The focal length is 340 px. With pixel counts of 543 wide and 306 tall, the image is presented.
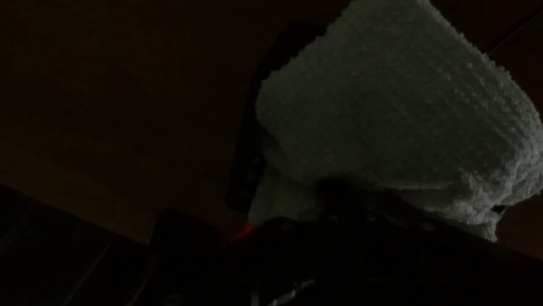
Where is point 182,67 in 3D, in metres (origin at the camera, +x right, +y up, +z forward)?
(-0.078, 0.075, 0.296)

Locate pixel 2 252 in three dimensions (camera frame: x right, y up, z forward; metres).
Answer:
(-0.625, -0.233, 0.784)

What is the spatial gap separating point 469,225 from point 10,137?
1.458 feet

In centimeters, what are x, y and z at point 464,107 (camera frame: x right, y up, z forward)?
(7.1, 1.7, 12.3)

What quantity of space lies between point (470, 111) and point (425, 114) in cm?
1.5

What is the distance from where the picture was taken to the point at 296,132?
0.495ft

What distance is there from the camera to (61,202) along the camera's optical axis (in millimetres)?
419

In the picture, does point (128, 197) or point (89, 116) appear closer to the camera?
point (89, 116)

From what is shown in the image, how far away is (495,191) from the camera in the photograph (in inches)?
5.03

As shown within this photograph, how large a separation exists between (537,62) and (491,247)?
0.684ft

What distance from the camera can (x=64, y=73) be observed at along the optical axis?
1.052 feet

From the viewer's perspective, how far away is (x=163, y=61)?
29.6cm

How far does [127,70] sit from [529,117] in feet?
0.975

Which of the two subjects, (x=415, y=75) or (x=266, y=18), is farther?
(x=266, y=18)

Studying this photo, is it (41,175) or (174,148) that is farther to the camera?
(41,175)

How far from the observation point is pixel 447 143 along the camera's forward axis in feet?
0.415

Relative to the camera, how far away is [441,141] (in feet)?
0.417

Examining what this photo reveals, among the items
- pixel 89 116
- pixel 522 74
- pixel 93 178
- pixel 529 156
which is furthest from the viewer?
pixel 93 178

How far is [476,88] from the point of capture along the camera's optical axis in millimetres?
122

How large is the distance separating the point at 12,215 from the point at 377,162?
977 mm

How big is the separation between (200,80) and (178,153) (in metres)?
0.086

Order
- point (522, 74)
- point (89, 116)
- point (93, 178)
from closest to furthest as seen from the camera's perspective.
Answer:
point (522, 74) < point (89, 116) < point (93, 178)

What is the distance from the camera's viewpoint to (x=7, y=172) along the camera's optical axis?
0.407 m
